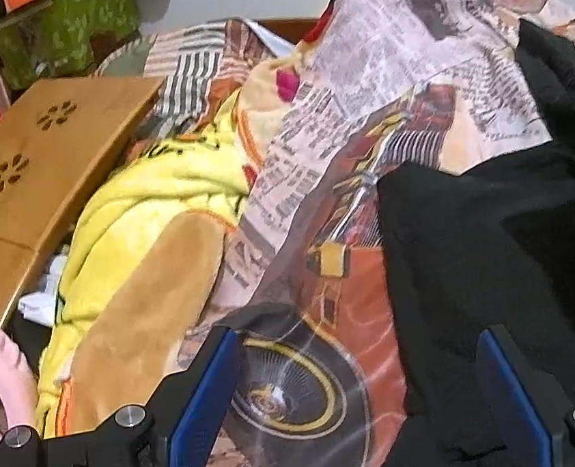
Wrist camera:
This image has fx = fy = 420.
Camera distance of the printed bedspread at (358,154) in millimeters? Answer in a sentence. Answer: It's 424 millimeters away.
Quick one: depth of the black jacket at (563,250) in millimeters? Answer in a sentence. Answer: The camera is 258 millimeters from the black jacket at (563,250).
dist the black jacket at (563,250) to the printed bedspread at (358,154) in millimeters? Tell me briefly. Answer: About 230 millimeters.
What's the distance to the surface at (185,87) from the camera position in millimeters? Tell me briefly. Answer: Somewhere near 801 millimeters.
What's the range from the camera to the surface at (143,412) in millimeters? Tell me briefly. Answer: Approximately 80 millimeters.
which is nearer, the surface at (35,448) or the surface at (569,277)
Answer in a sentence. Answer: The closer one is the surface at (35,448).
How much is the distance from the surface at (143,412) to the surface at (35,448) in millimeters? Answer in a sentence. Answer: I get 28 millimeters.
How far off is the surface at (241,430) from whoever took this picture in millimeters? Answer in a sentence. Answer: It's 262 millimeters away.
